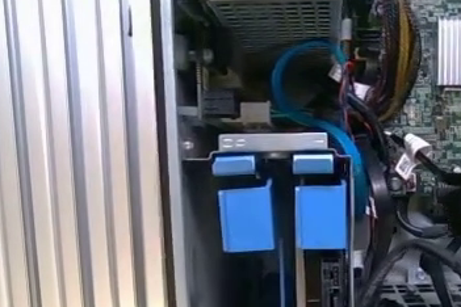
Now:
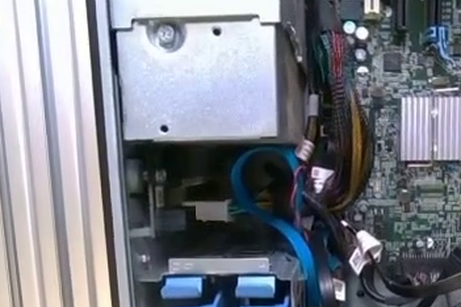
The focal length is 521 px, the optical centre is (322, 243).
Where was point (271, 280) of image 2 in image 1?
[329, 156]
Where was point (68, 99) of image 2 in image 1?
[90, 29]
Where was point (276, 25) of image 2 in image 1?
out of view
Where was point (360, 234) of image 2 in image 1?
[408, 137]
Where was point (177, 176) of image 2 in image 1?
[223, 63]
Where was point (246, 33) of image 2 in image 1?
out of view
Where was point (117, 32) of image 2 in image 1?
out of view
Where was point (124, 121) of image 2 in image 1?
out of view
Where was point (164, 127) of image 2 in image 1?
out of view
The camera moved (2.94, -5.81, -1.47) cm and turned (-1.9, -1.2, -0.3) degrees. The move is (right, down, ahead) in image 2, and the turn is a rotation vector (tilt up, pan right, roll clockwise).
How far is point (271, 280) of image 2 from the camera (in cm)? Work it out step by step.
Match in image 1: (329, 156)
Lens distortion: small
Without the rotation = (329, 156) rotated by (1.9, 1.2, 0.3) degrees = (340, 138)
Shift in y = 138 - 280 = -142 px
Pixels from centre = 138 - 243 = -105 px
Depth = (focal length × move down - pixels from centre × move ahead) / shift = (521 × (-5.81) - (-105) × (-1.47)) / (-142) = (-3027.01 - 154.35) / (-142) = -3181.36 / (-142) = 22.4 cm
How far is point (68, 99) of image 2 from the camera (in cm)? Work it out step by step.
Match in image 1: (90, 29)
Lens distortion: small
Without the rotation = (90, 29) rotated by (1.9, 1.2, 0.3) degrees = (101, 9)
Shift in y = 9 - 99 = -90 px
Pixels from centre = 9 - 243 = -234 px
Depth = (focal length × move down - pixels from centre × move ahead) / shift = (521 × (-5.81) - (-234) × (-1.47)) / (-90) = (-3027.01 - 343.98) / (-90) = -3370.99 / (-90) = 37.5 cm
